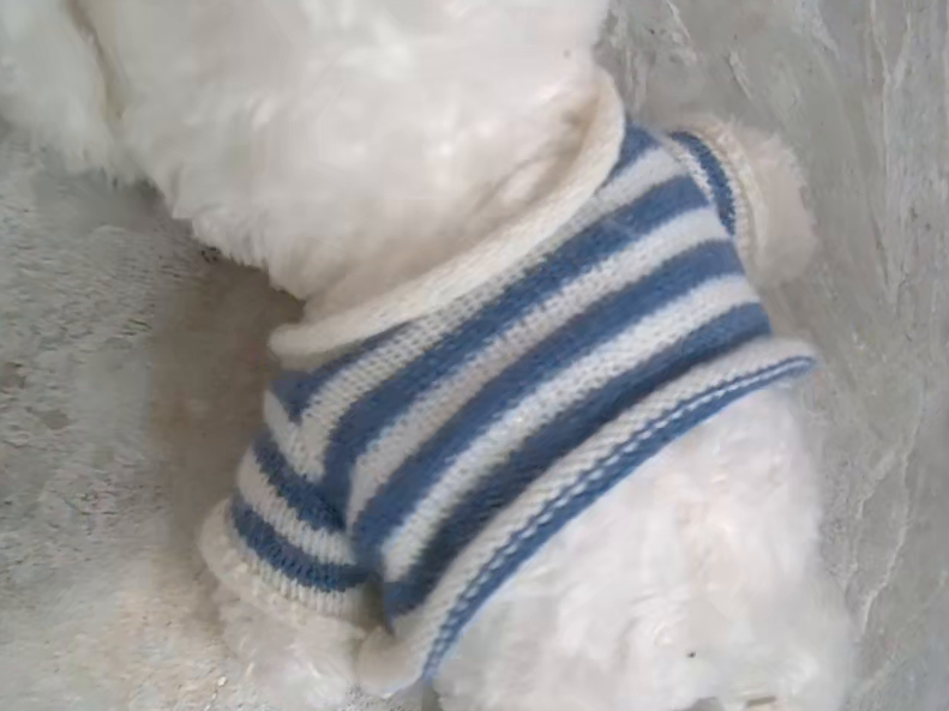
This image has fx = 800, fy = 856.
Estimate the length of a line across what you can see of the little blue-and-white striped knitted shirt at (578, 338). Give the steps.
Actual size ≈ 15.7 cm
Edge pixels: (274, 602), (748, 192)
Size in the image = sqrt((748 - 274)^2 + (602 - 192)^2) = 627 px
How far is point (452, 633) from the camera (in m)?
0.162
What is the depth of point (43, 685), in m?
0.188
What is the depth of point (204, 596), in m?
0.209
